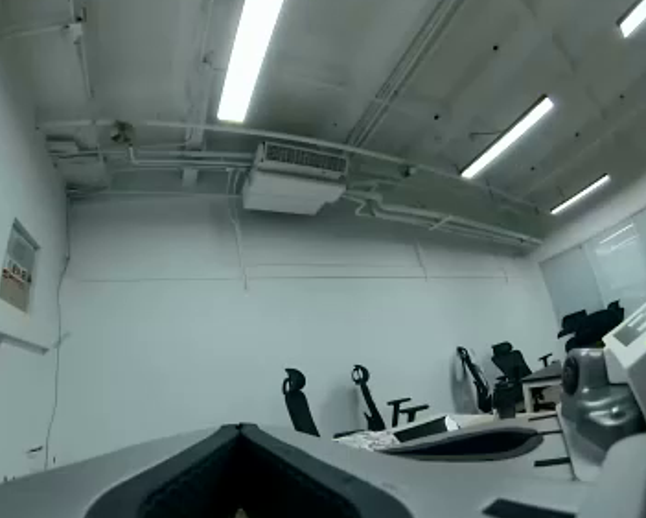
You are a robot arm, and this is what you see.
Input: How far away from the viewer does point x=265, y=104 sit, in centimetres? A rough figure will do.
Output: 224 centimetres, roughly.
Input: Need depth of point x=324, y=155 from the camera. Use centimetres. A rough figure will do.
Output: Somewhere near 241 centimetres.
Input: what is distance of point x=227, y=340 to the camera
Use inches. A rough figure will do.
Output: 85 inches.
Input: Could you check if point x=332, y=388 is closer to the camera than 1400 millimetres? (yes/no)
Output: no
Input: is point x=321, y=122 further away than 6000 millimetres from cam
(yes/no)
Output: no
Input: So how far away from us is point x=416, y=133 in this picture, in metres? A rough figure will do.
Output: I'd estimate 3.18 metres.
